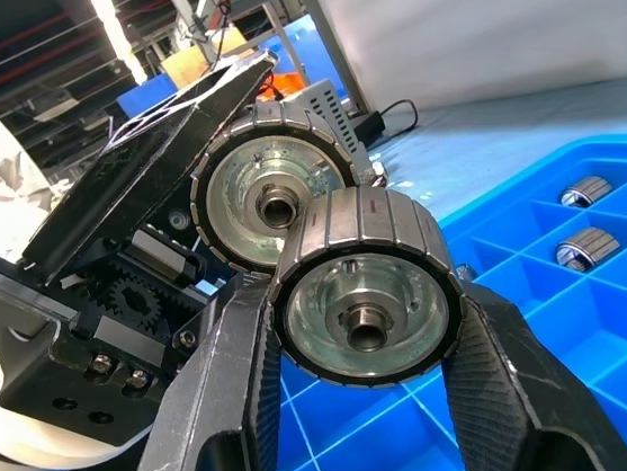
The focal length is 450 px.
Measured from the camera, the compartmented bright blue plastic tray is 0.210 m away.
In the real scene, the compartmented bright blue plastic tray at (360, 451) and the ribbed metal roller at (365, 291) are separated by 0.160 m, point to point.
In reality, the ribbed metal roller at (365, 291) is 0.032 m wide.
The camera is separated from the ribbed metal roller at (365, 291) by 0.078 m.
